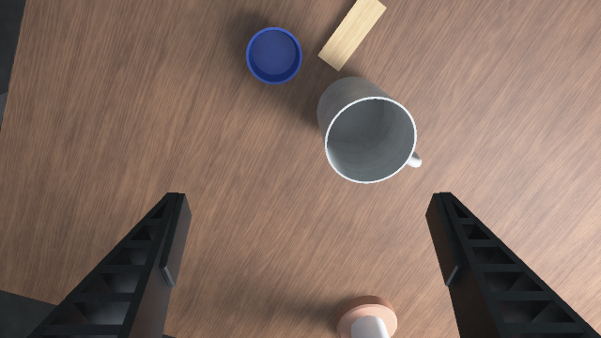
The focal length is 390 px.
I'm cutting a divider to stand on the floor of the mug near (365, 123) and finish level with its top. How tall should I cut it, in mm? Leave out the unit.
94
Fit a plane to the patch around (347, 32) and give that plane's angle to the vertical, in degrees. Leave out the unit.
90
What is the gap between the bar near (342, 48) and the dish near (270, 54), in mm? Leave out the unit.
20
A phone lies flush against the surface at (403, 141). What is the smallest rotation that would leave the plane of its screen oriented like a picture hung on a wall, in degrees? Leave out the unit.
2
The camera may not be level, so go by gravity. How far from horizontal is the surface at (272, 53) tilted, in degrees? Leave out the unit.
0
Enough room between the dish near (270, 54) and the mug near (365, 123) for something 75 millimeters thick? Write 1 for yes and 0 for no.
0
